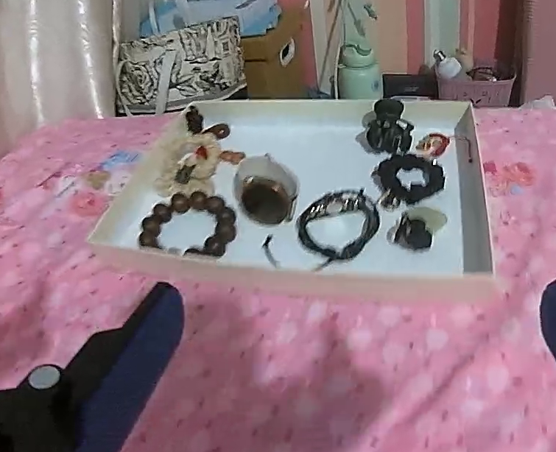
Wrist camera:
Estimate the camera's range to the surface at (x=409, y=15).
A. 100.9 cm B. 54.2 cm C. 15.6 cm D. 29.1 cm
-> A. 100.9 cm
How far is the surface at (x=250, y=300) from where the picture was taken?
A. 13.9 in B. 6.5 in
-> A. 13.9 in
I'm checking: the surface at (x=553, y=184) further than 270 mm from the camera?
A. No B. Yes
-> B. Yes
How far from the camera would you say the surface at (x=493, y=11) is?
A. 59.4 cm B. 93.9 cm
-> B. 93.9 cm
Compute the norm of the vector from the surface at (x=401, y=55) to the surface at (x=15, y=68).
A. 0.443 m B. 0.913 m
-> B. 0.913 m
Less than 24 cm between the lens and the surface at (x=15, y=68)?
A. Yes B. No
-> B. No
